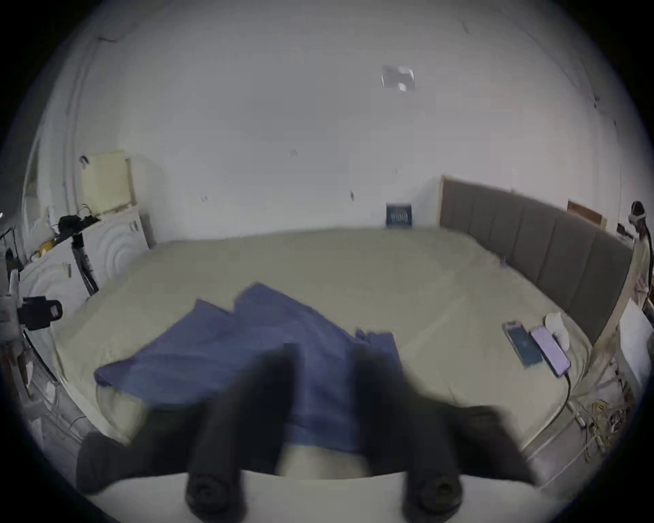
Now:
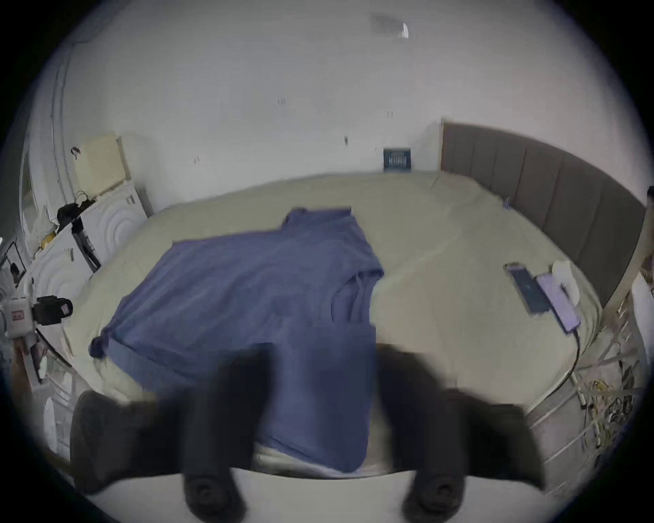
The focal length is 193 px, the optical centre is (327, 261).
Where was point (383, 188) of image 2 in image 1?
[388, 248]
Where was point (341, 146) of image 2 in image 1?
[346, 201]
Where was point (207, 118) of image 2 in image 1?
[219, 157]
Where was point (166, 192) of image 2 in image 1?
[170, 225]
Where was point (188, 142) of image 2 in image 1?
[198, 178]
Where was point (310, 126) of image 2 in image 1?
[318, 179]
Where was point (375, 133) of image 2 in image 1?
[379, 189]
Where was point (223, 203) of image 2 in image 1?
[230, 249]
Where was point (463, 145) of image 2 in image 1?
[461, 202]
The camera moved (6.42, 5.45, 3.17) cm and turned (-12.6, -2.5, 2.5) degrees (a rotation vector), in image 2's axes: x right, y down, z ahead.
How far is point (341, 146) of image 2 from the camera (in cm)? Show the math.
Match in image 1: (346, 201)
Lens distortion: too large to triangulate
Depth by eye ≈ 100.5 cm
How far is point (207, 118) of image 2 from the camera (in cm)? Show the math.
Match in image 1: (219, 157)
Lens distortion: too large to triangulate
Depth by eye ≈ 82.8 cm
